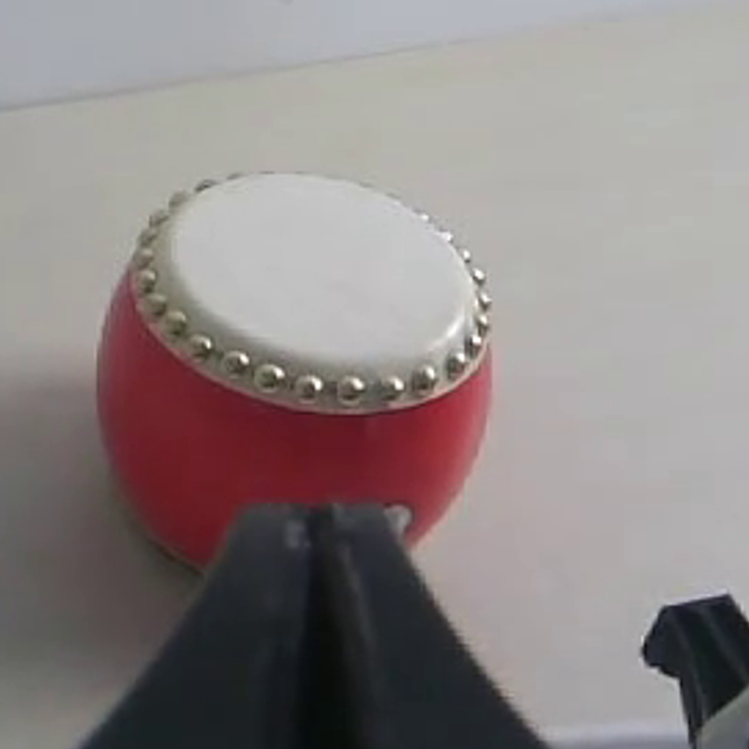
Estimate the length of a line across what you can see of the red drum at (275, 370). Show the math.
Real size ≈ 12.8 cm
Opposite edges: (98, 370), (487, 370)
Size in pixels = 487 - 98 = 389 px
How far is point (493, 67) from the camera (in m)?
0.819
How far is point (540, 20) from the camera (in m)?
0.867
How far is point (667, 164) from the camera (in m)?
0.756
